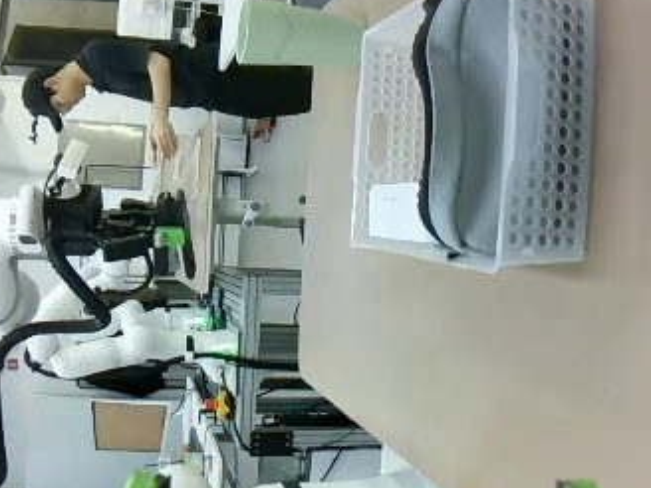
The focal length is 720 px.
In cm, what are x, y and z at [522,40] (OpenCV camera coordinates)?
(12.4, -12.8, 42.6)

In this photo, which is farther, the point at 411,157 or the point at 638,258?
the point at 411,157

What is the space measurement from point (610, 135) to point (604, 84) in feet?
0.118

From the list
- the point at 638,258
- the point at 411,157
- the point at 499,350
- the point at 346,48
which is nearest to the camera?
the point at 638,258

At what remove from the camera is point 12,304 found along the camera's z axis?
2.939ft

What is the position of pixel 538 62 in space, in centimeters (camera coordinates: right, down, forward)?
(13.6, -11.6, 43.4)

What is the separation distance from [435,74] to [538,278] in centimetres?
16.9

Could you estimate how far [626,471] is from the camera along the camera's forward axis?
398mm

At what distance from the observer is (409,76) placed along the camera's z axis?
2.279 ft

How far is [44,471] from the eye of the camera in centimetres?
490.2

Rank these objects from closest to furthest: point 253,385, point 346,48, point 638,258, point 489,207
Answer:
1. point 638,258
2. point 489,207
3. point 346,48
4. point 253,385

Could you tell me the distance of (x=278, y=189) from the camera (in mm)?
4757

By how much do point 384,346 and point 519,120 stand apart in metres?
0.426

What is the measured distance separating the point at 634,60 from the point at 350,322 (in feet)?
1.890

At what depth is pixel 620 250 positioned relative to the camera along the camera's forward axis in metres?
0.421

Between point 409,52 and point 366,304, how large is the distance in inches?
12.62

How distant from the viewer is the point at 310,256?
1115 millimetres

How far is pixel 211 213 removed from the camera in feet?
7.611

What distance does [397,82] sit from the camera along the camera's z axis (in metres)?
0.696

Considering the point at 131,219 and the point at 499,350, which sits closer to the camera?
the point at 499,350

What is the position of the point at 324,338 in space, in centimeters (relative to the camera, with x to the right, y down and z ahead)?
(-0.1, 13.7, 103.3)

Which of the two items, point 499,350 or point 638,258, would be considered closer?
point 638,258

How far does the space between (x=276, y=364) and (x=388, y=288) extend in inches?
61.17
